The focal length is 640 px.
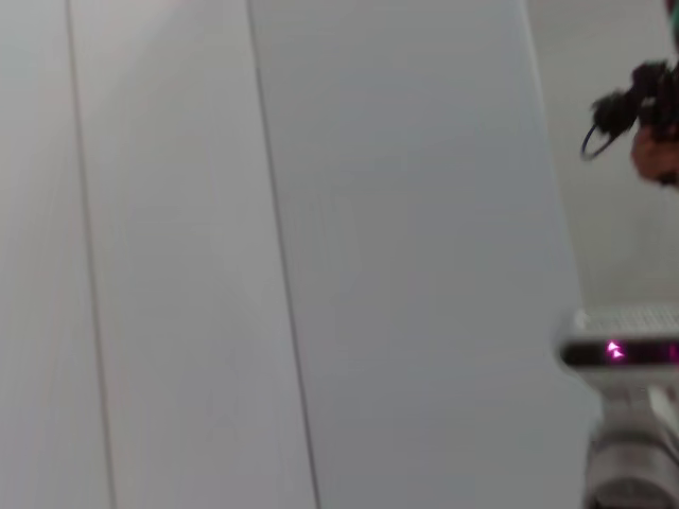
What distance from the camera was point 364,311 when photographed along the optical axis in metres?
0.904

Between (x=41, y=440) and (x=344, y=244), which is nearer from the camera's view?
(x=41, y=440)

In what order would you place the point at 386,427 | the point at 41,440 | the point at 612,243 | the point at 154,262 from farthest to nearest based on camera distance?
the point at 612,243, the point at 386,427, the point at 154,262, the point at 41,440

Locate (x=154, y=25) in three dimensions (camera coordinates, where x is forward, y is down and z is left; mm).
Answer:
(751, -267, 205)

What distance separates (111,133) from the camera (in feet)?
2.074

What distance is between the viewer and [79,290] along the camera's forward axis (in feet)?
1.746

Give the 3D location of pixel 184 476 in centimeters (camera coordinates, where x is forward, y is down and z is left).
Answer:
(62.0, 20.9, 14.1)

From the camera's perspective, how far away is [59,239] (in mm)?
525

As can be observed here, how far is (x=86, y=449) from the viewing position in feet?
1.651

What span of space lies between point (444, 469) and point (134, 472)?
44.9cm

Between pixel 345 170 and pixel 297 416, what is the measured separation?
13.76 inches

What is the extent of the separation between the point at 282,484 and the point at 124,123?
1.510 ft

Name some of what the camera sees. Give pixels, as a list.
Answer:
- pink light (615,353)

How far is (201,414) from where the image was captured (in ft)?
2.195

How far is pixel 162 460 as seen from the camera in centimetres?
59.5

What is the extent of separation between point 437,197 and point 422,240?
0.062 metres

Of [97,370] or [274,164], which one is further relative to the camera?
[274,164]

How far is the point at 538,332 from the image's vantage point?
33.52 inches
